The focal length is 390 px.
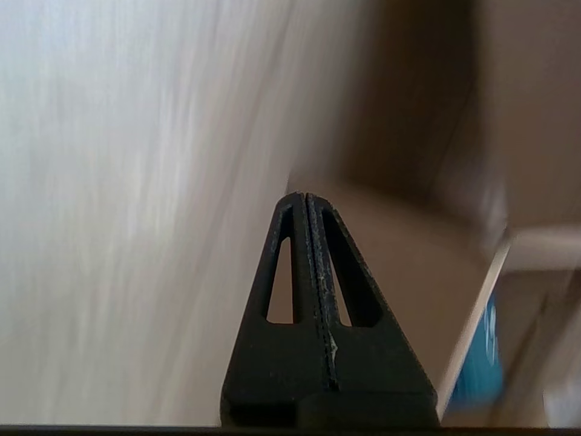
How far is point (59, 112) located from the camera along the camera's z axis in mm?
188

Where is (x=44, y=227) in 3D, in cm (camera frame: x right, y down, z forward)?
(-12.6, 0.5, 19.4)

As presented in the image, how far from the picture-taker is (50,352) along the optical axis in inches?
8.25

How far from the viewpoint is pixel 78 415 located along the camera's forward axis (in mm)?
230

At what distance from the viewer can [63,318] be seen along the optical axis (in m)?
0.211

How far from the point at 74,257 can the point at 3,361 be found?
0.062 metres

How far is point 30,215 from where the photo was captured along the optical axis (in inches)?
7.41

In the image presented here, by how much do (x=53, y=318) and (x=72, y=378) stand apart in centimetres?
4.2

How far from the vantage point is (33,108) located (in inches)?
7.06

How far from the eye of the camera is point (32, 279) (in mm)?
195

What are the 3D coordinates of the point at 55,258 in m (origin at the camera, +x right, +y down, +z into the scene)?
(-0.124, 0.021, 0.201)

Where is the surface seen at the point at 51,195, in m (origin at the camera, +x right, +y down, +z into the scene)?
(-0.122, -0.011, 0.194)

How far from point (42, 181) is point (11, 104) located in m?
0.038

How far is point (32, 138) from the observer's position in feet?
0.598

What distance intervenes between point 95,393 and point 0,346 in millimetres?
68

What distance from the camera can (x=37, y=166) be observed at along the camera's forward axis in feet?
0.612

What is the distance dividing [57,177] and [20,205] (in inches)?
0.87
